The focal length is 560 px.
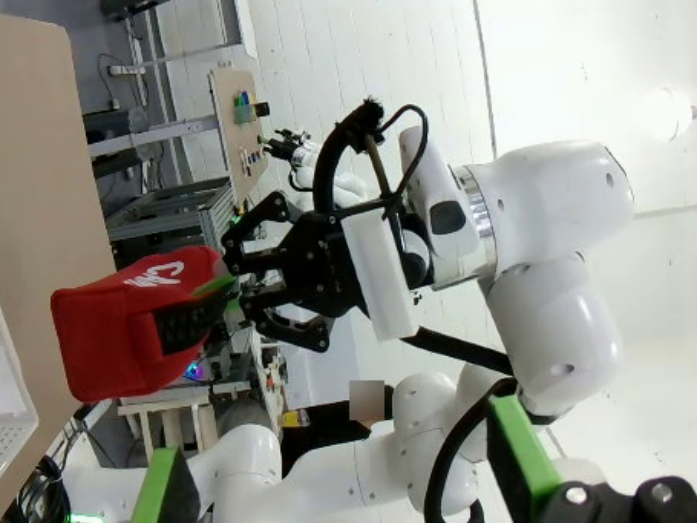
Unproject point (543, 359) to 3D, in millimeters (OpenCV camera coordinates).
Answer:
(148, 73, 401)

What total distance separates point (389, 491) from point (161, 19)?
3991 millimetres

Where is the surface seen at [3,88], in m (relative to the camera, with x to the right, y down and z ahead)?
(-0.473, -0.243, 0.640)

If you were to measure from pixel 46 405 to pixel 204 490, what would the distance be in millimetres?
313

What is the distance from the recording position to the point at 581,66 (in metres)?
3.84

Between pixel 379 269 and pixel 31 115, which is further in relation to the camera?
pixel 31 115

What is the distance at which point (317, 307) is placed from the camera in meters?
0.42

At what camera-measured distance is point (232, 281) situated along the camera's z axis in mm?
412

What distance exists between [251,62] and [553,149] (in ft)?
12.84

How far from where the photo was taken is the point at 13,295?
0.63 m

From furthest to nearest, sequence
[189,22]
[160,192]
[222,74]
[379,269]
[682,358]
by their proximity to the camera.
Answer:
1. [682,358]
2. [189,22]
3. [160,192]
4. [222,74]
5. [379,269]

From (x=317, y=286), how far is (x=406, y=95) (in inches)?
152.32

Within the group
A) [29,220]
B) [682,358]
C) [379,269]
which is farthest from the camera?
[682,358]

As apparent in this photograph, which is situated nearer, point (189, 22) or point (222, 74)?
point (222, 74)

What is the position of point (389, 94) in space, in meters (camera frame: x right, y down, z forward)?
(0.316, -1.249, 4.041)

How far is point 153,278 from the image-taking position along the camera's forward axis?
37.4 centimetres

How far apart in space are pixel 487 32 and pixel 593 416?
294.8 centimetres

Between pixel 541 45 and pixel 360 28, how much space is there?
1.37 m

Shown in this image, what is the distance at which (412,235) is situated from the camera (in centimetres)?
36.3

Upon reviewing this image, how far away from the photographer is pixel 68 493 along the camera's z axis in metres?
0.81

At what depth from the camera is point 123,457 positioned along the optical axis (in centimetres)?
259.2

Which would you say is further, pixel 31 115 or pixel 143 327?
pixel 31 115

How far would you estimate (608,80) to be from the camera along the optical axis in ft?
12.63
